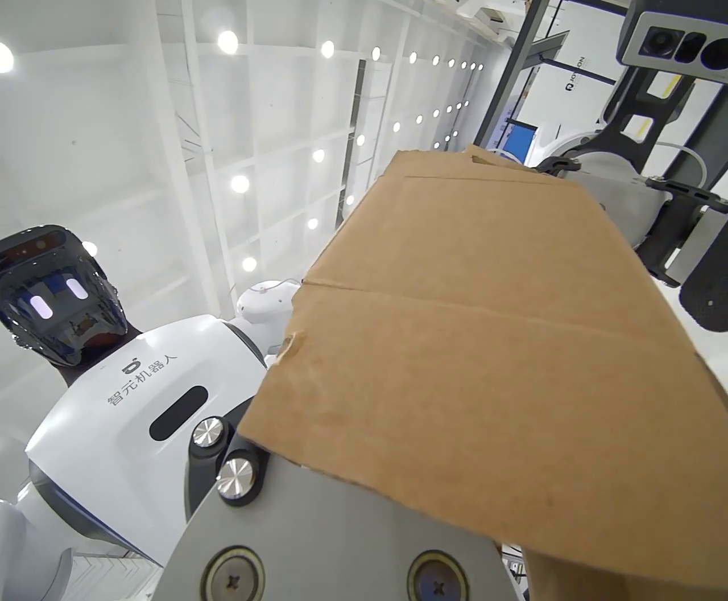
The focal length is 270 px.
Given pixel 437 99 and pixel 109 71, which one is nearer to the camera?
pixel 109 71

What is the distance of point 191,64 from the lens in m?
2.440

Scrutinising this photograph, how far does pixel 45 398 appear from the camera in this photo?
2652 millimetres

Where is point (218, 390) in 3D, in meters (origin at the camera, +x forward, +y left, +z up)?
(0.331, 0.149, -0.116)

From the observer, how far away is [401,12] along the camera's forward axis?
3.669 metres

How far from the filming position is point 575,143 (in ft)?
0.634

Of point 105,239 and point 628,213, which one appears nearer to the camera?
point 628,213

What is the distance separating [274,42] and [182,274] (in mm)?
2842

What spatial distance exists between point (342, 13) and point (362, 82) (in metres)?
0.862

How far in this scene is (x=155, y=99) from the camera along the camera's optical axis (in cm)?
224.4

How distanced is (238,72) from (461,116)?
4.746 m

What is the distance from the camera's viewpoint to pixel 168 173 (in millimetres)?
2580

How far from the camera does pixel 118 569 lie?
7.401ft

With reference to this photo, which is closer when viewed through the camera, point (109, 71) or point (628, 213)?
point (628, 213)

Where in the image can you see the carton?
(482,319)

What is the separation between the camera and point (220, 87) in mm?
2734

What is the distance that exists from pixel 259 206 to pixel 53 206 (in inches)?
79.71

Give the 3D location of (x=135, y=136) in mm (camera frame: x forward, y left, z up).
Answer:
(2360, 1826, 1401)
